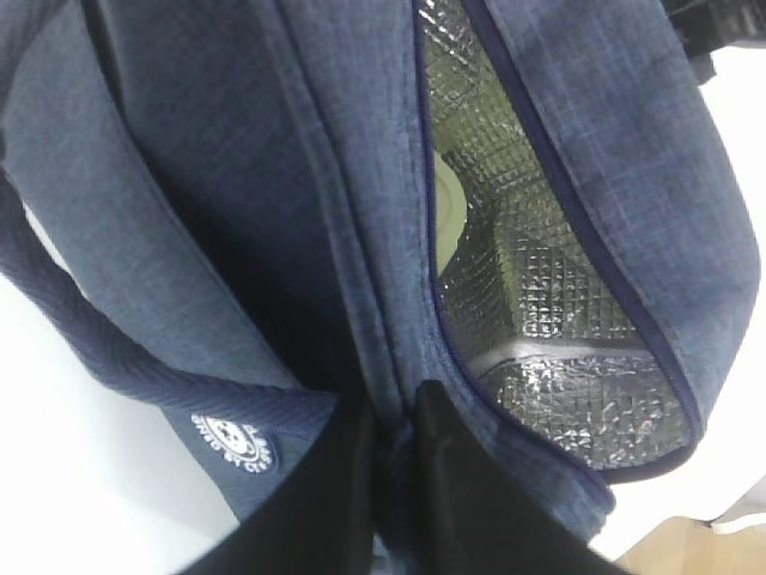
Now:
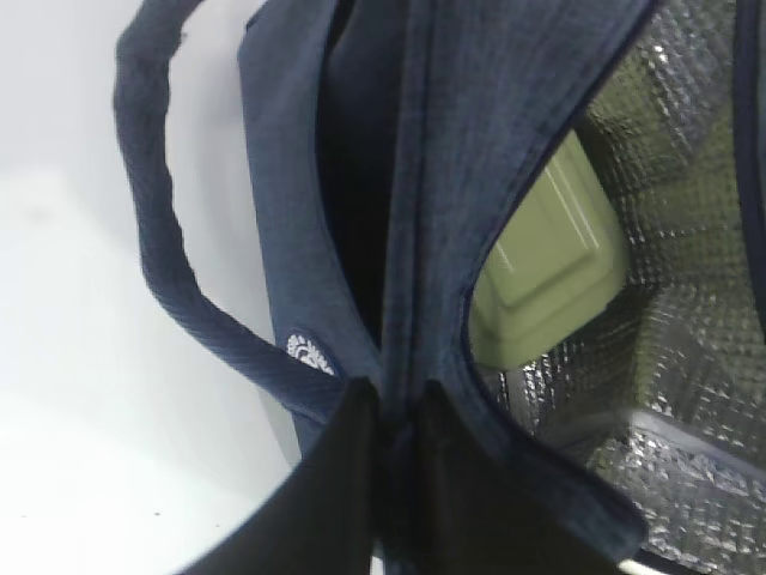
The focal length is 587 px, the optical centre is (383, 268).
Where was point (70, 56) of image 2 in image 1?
out of view
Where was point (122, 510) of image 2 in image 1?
out of view
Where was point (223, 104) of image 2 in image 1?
out of view
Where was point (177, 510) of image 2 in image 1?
out of view
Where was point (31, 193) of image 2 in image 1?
out of view
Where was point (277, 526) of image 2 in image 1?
on the gripper
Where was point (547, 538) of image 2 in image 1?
on the gripper
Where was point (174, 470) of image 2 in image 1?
out of view
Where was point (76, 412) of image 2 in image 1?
out of view
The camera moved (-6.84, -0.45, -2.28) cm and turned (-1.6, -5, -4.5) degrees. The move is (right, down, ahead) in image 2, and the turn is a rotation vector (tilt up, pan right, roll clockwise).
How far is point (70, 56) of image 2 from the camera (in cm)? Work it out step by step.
Match in image 1: out of view, so can't triangulate
Depth ≈ 22.5 cm
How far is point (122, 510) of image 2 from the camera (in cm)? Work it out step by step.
Match in image 1: out of view, so can't triangulate
Depth ≈ 21.5 cm
